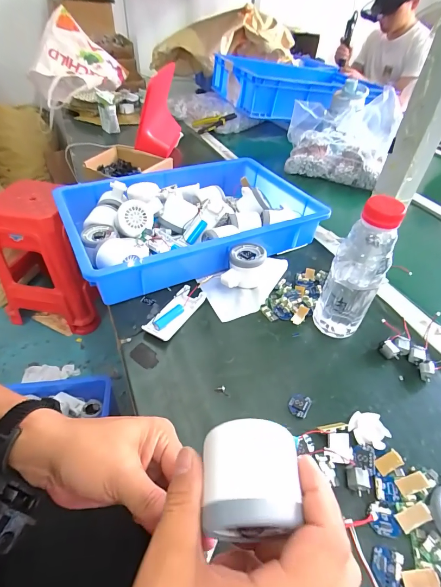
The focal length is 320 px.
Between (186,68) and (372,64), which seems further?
(372,64)

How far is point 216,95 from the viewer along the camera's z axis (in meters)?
1.260

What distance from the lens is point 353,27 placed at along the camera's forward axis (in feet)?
5.185

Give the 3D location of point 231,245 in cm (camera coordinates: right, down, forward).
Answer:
(1.7, -7.4, 49.0)

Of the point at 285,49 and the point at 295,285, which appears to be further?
the point at 285,49

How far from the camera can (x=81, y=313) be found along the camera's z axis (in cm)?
126.2

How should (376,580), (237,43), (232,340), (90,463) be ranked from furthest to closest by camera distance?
(237,43), (232,340), (376,580), (90,463)

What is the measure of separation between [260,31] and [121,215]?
4.109 feet

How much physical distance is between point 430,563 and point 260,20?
1650mm

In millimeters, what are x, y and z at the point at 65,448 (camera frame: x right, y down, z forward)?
(-117, 117, 239)

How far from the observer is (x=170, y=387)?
38.4 centimetres

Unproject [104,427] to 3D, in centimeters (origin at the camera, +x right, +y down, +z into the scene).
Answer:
(-9.3, 10.8, 25.5)

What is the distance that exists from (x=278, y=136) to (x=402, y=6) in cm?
114.9

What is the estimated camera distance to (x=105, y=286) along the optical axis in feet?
1.420

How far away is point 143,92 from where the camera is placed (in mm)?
1344

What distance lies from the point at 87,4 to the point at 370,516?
1.868m

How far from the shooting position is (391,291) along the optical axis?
52.2cm

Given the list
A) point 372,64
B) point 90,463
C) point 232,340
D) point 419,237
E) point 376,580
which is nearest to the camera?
point 90,463

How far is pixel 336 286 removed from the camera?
15.85 inches

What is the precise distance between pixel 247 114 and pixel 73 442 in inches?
42.54

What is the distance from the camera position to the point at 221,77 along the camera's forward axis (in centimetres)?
117.4

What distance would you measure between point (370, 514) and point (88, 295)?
3.792ft

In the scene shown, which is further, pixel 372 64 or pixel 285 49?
pixel 372 64
